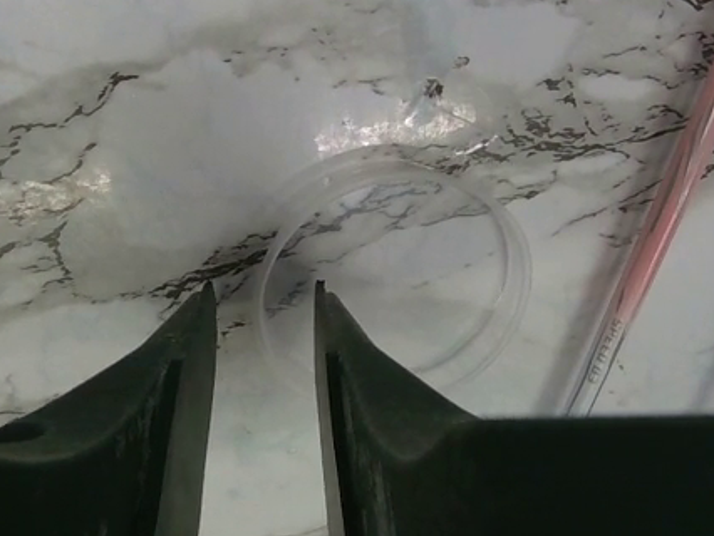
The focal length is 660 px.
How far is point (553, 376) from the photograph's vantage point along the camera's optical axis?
7.50 inches

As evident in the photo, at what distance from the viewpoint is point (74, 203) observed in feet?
0.446

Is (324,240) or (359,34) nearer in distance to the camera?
(359,34)

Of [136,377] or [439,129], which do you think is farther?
[439,129]

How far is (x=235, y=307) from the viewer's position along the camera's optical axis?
158mm

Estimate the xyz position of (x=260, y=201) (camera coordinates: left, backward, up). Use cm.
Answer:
(2.2, -14.5, 1.5)

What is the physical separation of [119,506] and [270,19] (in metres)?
0.095

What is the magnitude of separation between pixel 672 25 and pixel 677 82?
13 millimetres

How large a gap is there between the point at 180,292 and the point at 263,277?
0.79 inches

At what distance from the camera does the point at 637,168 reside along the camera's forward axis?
0.529ft

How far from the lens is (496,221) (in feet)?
0.527

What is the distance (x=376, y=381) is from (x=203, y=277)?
6.9 centimetres

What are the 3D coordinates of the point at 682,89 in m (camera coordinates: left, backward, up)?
(-0.073, -0.153, 0.040)

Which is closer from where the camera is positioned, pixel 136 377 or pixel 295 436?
pixel 136 377

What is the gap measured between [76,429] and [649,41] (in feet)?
0.450

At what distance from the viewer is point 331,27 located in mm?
129

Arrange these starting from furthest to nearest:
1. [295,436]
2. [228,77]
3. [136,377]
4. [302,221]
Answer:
[295,436]
[302,221]
[228,77]
[136,377]

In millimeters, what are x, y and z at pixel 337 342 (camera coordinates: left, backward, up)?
(4, -113, -12)

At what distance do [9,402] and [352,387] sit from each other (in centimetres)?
10.9

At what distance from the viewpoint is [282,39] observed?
128mm

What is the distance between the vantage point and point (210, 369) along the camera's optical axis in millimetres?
134

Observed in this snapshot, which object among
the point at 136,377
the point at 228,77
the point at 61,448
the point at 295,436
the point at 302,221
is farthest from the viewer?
the point at 295,436

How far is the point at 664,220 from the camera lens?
16.3 cm
